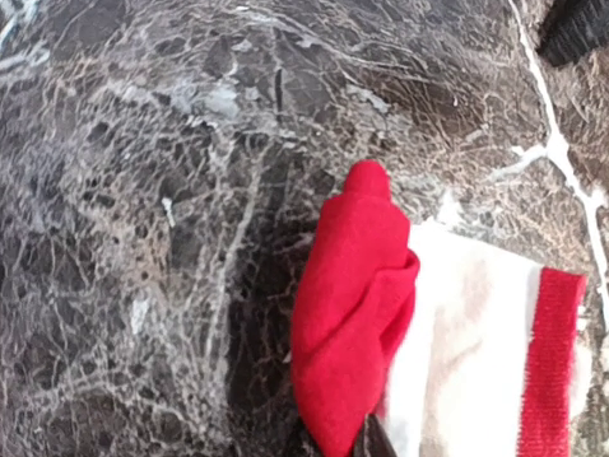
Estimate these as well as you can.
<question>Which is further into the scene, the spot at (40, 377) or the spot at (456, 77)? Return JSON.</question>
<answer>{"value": "spot at (456, 77)"}</answer>
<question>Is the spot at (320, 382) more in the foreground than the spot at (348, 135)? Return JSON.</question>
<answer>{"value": true}</answer>
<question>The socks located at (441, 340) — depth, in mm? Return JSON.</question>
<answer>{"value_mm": 103}</answer>
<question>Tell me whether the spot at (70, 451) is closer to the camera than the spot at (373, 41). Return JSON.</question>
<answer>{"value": true}</answer>
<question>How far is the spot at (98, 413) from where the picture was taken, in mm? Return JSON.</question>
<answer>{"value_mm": 96}</answer>
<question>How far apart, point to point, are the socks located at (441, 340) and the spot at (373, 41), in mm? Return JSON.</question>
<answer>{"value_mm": 111}</answer>
